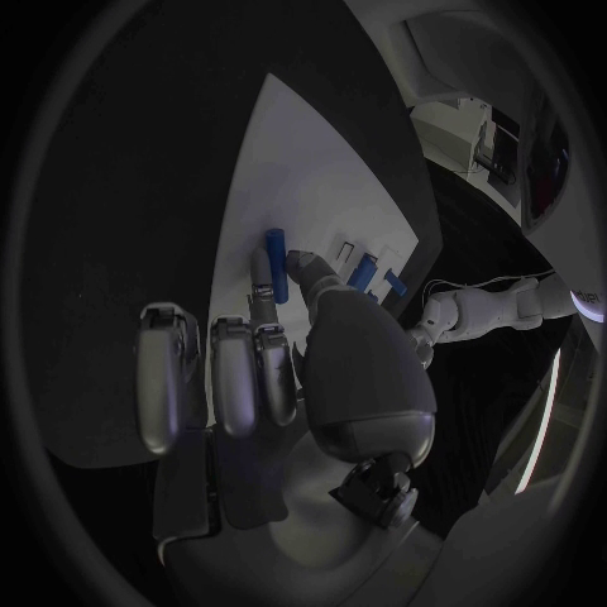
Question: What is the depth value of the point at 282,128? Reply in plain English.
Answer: The range from the camera to the point at 282,128 is 88 millimeters.

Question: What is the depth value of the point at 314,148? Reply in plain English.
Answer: The range from the camera to the point at 314,148 is 106 millimeters.

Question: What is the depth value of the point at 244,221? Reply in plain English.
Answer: The range from the camera to the point at 244,221 is 111 millimeters.

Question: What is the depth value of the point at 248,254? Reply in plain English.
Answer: The range from the camera to the point at 248,254 is 128 millimeters.

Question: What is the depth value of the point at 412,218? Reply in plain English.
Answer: The range from the camera to the point at 412,218 is 249 millimeters.

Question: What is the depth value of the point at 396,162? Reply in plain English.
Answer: The range from the camera to the point at 396,162 is 157 millimeters.

